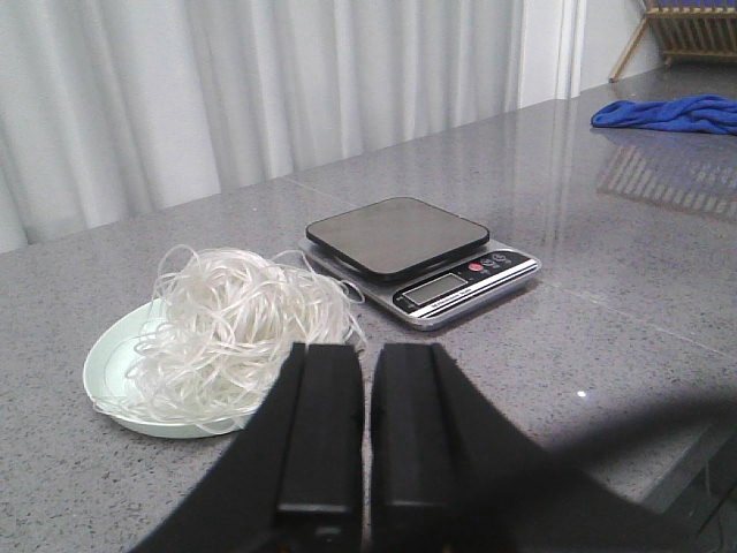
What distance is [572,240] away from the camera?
1.890ft

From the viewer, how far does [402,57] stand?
3.113 feet

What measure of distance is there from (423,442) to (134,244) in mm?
643

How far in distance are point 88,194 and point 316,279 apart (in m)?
0.433

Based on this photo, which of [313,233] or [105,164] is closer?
[313,233]

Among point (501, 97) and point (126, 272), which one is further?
point (501, 97)

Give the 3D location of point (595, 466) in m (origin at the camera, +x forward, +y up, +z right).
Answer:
(0.316, -0.119, 0.126)

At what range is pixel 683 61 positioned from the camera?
1363 millimetres

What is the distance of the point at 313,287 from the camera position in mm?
410

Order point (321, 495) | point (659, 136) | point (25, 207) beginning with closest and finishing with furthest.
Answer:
point (321, 495), point (25, 207), point (659, 136)

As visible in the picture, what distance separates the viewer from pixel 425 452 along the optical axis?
0.269 feet

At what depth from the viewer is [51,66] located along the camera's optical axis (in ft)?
2.110

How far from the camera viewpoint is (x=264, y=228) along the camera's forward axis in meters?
0.675

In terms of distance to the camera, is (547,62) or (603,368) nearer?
(603,368)

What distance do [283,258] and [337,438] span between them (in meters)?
0.516

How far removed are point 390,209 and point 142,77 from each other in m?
0.381

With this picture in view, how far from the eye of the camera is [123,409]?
0.366m

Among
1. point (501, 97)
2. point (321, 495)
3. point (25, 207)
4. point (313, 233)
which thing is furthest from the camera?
point (501, 97)

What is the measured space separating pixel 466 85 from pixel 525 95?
16.6cm

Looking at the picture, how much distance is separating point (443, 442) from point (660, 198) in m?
0.661

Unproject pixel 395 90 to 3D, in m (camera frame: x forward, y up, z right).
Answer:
(0.963, 0.273, 0.044)

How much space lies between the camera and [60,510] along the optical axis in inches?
12.44

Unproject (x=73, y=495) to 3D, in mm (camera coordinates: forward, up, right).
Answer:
(326, -140, -170)
